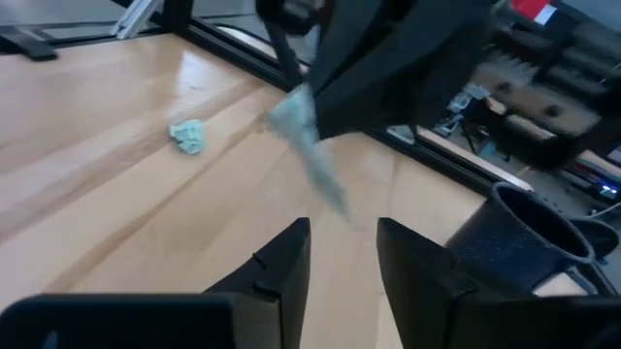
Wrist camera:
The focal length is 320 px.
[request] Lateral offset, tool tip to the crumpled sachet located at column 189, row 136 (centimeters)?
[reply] Left 13.2 cm.
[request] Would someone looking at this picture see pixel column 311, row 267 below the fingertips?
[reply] Yes.
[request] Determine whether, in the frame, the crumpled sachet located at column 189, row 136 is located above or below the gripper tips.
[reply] Above.
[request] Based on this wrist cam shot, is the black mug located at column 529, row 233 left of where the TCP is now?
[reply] No.
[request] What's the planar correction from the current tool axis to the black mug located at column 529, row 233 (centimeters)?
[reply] Right 17.5 cm, down 8.3 cm.
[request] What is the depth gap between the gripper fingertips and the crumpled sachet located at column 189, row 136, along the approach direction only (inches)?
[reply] 8.2 in.
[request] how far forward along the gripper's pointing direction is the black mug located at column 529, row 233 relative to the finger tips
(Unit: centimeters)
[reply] 13.6 cm.
